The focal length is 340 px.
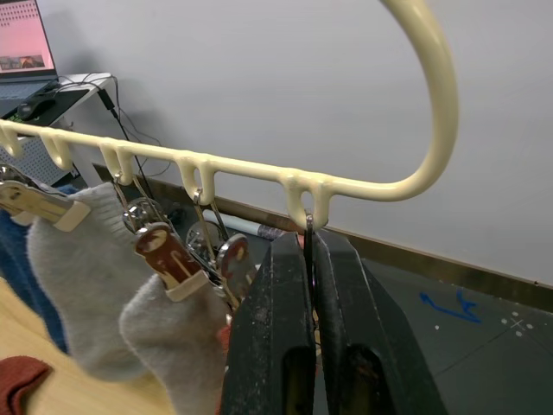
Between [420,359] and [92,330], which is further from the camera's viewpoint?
[92,330]

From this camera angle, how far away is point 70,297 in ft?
0.724

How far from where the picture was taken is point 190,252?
0.158 m

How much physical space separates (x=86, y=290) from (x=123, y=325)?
0.093m

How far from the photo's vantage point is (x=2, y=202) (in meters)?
0.172

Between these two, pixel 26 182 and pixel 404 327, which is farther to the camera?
pixel 26 182

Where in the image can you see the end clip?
[308, 246]

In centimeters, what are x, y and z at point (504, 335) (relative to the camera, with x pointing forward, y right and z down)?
(94.7, 64.3, 37.0)

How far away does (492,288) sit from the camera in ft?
3.414

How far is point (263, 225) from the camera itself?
1304mm

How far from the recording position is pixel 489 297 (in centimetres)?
104.2

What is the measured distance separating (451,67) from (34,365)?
417 mm

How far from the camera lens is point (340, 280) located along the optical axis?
0.235ft

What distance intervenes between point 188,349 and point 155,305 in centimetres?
3.6

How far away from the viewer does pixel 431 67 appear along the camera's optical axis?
0.239 feet

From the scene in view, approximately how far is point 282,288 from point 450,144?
0.173 feet

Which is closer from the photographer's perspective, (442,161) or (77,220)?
(442,161)

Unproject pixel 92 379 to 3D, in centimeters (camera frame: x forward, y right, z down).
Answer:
(32.0, -17.6, 16.6)
